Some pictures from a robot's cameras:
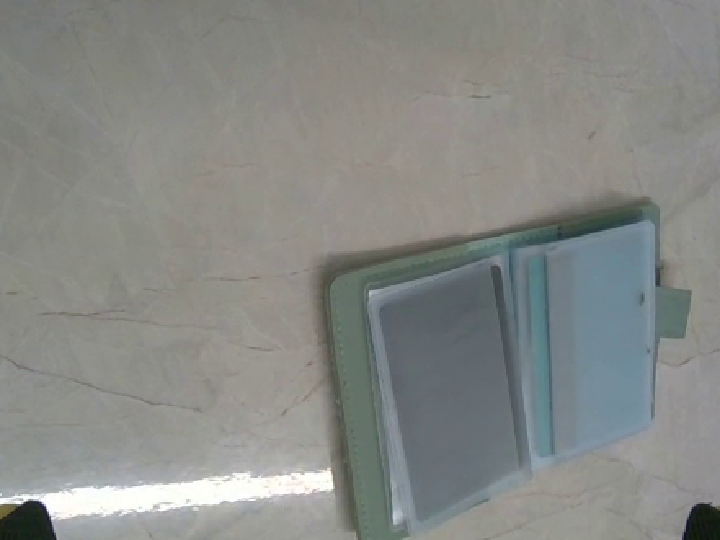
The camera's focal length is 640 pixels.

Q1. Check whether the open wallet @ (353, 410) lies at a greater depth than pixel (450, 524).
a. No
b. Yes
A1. a.

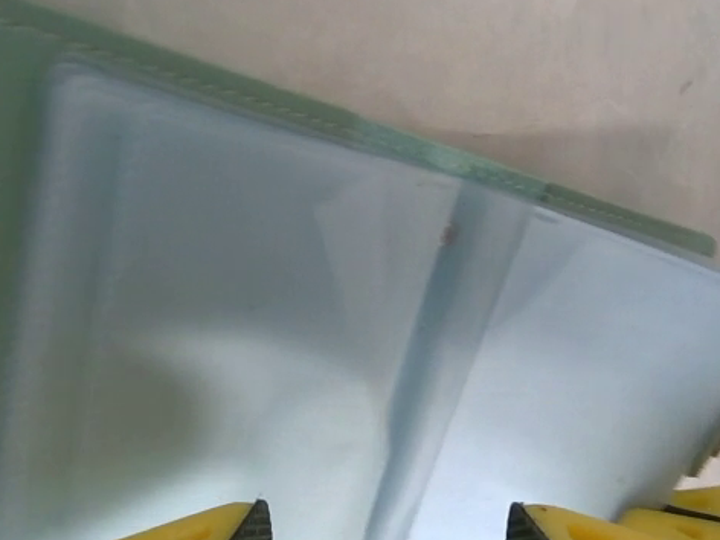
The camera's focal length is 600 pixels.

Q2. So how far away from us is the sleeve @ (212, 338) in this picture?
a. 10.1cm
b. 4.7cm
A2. a.

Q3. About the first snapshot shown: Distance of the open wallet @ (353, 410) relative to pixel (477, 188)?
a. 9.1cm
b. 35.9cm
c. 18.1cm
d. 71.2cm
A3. a.

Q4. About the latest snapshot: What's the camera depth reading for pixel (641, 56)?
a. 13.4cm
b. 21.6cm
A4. a.

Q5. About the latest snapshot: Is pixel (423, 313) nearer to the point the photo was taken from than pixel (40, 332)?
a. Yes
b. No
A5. b.

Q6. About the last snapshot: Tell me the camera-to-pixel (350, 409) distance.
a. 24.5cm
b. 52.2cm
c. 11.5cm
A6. c.

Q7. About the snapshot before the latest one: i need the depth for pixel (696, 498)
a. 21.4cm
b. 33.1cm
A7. b.

